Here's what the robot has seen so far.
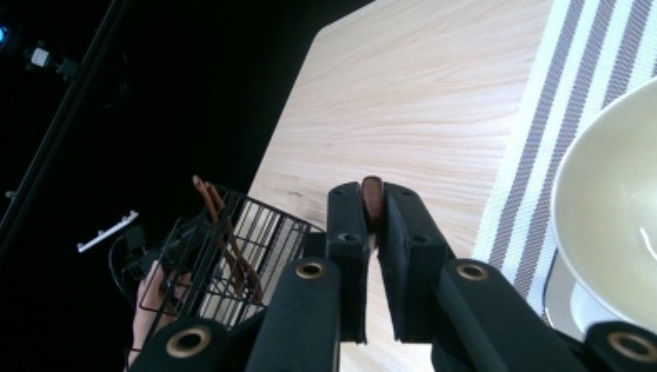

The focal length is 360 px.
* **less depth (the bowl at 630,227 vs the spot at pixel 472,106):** The bowl at 630,227
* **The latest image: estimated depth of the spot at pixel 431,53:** 41.6 centimetres
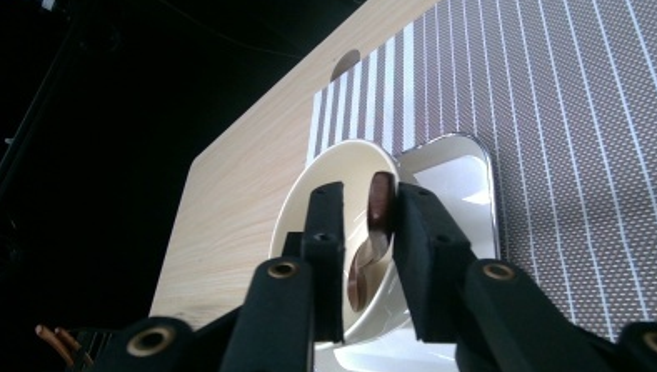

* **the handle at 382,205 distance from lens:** 10.7 centimetres
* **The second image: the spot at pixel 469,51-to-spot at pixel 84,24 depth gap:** 100.7 centimetres
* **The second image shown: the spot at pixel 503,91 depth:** 22.8 centimetres
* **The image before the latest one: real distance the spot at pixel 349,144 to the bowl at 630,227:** 33.1 centimetres
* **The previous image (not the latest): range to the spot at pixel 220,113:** 120.8 centimetres
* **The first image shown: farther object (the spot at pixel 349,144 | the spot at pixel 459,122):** The spot at pixel 349,144
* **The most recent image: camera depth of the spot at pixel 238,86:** 161.3 centimetres
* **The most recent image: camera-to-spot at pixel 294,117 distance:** 47.0 centimetres
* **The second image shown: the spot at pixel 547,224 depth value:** 18.0 centimetres
